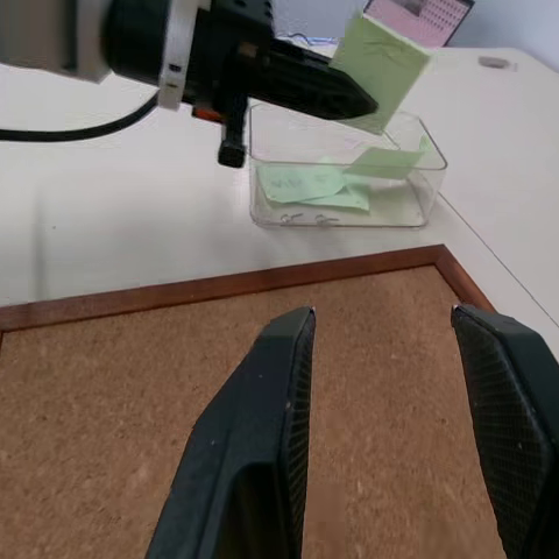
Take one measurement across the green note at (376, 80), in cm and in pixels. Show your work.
Actual size ≈ 4.4 cm
Edge pixels: (334, 57), (404, 96)
Apparent size = √((404 - 334)² + (96 - 57)²) = 80 px
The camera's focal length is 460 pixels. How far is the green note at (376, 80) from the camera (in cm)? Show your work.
Depth = focal length · actual size / apparent size = 460 · 4.4 / 80 = 25.3 cm
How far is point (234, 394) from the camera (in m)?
0.067
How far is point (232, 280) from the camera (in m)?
0.291
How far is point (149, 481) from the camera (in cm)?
19.4
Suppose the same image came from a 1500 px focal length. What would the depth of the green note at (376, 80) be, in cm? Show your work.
Depth = focal length · actual size / apparent size = 1500 · 4.4 / 80 = 82.5 cm
